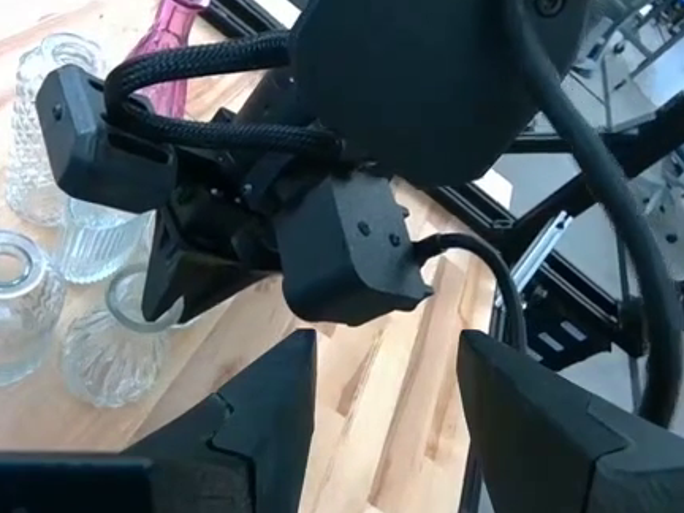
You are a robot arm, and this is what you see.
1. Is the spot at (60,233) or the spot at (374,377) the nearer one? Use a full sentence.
Measured from the camera, the closer of the spot at (60,233) and the spot at (374,377) is the spot at (60,233).
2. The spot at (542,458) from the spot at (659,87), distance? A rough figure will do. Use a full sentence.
distance from the spot at (542,458) to the spot at (659,87) is roughly 5324 mm
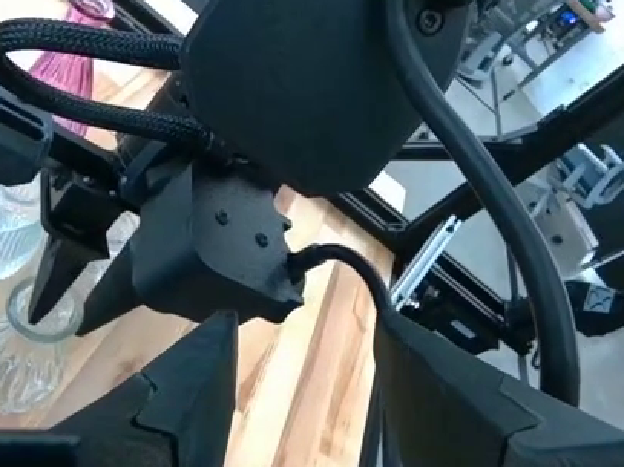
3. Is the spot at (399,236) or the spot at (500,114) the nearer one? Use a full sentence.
Measured from the camera, the closer of the spot at (399,236) and the spot at (500,114) is the spot at (399,236).
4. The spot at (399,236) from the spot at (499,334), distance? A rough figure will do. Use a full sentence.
distance from the spot at (399,236) to the spot at (499,334) is roughly 241 mm
